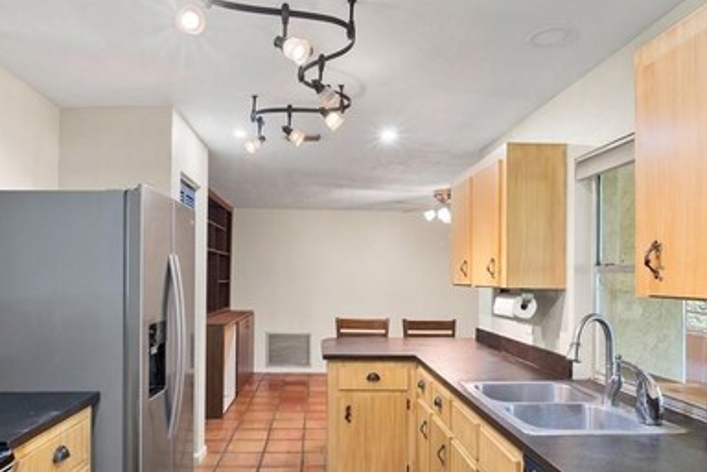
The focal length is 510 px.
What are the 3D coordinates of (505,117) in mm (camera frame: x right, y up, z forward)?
(946, 730, 3303)

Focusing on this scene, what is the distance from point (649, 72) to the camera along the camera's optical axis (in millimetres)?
1485

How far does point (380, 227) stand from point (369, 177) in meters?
2.33

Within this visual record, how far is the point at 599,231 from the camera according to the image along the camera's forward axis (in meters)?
2.63

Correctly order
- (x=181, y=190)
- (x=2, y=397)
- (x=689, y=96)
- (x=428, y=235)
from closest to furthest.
(x=689, y=96) < (x=2, y=397) < (x=181, y=190) < (x=428, y=235)

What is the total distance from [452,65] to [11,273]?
2145 mm

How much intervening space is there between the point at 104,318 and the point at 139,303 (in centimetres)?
15

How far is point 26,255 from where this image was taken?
1.97 meters

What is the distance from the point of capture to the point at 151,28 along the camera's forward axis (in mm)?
2100

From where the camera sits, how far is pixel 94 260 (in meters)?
1.98

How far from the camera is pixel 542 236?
2.71m

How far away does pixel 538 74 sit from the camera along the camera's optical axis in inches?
103

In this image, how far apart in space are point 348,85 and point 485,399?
1.70 meters

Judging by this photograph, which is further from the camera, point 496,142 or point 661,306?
point 496,142

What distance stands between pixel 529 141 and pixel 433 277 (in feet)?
14.5

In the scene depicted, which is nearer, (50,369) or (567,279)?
(50,369)

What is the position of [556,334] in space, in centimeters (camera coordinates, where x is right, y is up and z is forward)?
(109, -54, 275)

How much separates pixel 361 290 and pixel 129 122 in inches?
187

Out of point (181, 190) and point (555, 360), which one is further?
point (181, 190)

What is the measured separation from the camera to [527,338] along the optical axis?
3099 mm

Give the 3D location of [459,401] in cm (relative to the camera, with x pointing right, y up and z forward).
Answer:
(45, -72, 215)

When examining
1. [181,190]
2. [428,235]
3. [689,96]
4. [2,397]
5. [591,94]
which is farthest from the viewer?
[428,235]

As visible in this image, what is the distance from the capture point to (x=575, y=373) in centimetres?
254
